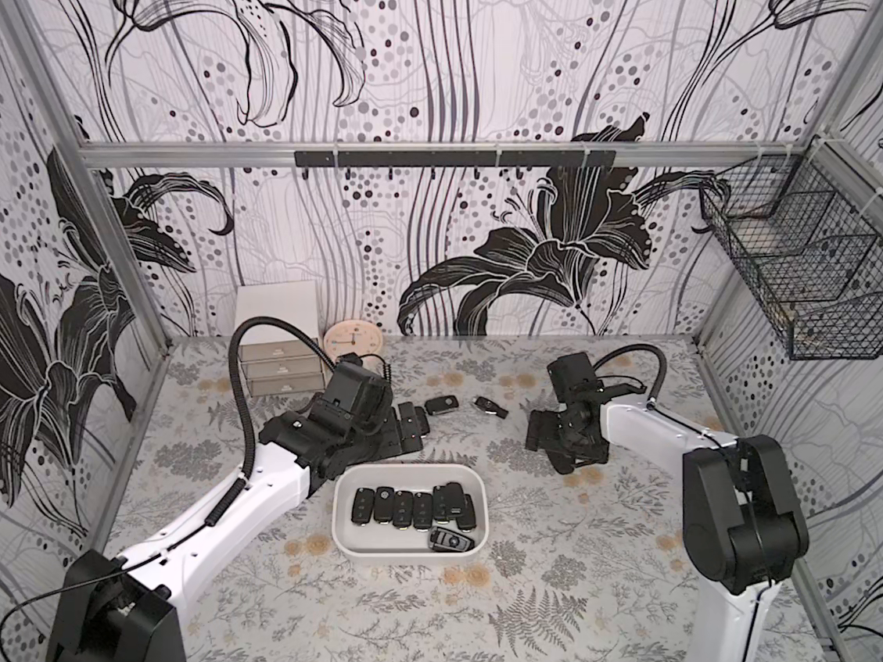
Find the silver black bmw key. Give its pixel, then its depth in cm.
(441, 538), 92.7 cm
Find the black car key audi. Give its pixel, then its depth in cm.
(449, 498), 96.7 cm
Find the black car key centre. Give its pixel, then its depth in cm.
(422, 506), 96.0 cm
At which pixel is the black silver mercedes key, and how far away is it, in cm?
(486, 404), 110.7 cm
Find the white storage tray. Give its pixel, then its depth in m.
(376, 538), 0.943 m
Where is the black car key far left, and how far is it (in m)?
(466, 520), 0.953 m
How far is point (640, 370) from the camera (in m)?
1.18
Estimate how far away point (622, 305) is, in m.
1.22
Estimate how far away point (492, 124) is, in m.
0.92
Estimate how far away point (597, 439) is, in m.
0.75
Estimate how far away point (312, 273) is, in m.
1.15
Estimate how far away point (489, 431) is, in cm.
109.6
